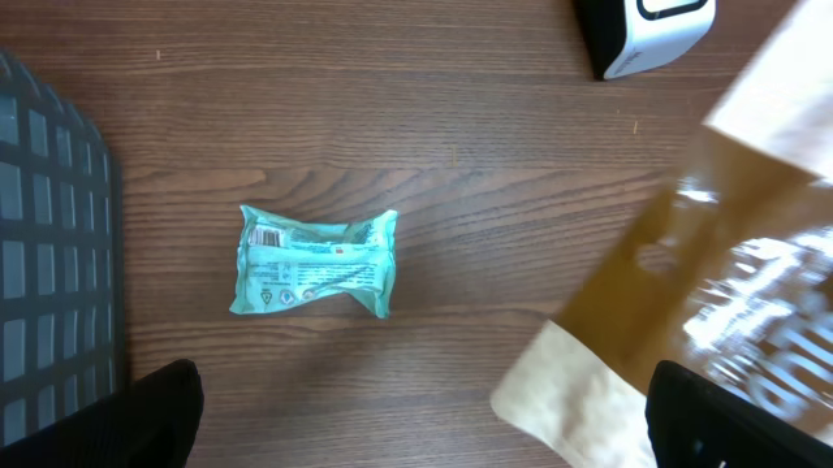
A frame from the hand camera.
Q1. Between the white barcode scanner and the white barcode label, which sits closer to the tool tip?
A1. The white barcode label is closer.

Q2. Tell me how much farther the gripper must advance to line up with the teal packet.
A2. It's 207 mm.

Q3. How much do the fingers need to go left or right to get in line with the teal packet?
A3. Should be 86 mm to the left.

